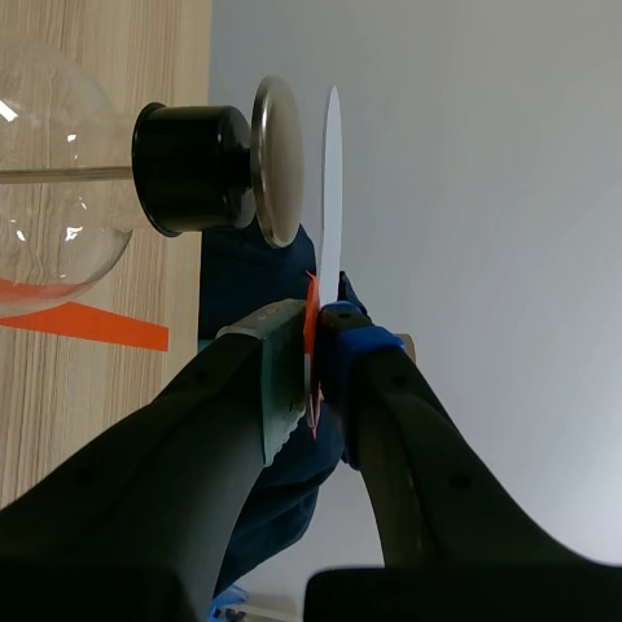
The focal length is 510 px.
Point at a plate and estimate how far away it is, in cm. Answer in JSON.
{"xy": [276, 161], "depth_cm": 13.7}
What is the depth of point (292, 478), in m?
0.526
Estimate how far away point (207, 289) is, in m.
0.513
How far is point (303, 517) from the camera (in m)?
0.621
